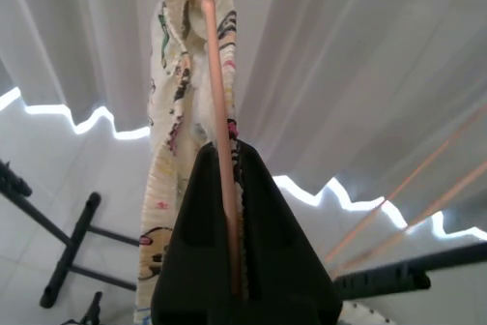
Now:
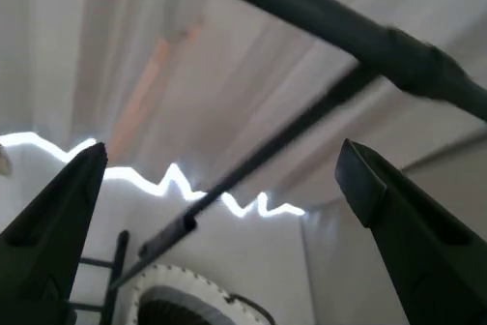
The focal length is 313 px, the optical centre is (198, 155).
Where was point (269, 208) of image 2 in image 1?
[449, 229]
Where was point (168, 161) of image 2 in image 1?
[329, 176]
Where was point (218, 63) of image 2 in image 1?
[416, 70]
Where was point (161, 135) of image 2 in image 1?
[326, 147]
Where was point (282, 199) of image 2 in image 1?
[469, 222]
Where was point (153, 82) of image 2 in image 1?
[327, 94]
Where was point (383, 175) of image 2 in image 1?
on the gripper
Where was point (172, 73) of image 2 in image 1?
[352, 84]
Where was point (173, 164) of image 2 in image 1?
[333, 178]
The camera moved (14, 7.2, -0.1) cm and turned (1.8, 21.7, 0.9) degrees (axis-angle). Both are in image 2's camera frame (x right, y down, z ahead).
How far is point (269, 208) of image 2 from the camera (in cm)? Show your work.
Same point in image 1: (449, 229)
Lens distortion: too large to triangulate
Estimated depth ~ 151.0 cm
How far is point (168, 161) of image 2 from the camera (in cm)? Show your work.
Same point in image 1: (329, 176)
Lens distortion: small
Corrected for the turn = (329, 176) rotated by (-1.8, -21.7, -0.9) degrees = (204, 183)
Disparity in x = 204 - 168 = 36 px
Pixels from centre = 204 - 198 = 6 px
Depth = (focal length * move right - pixels from centre * move ahead) / disparity = (313 * 14 - 6 * (-0.1)) / 36 = (4382 - (-0.6)) / 36 = 4382.6 / 36 = 121.7 cm
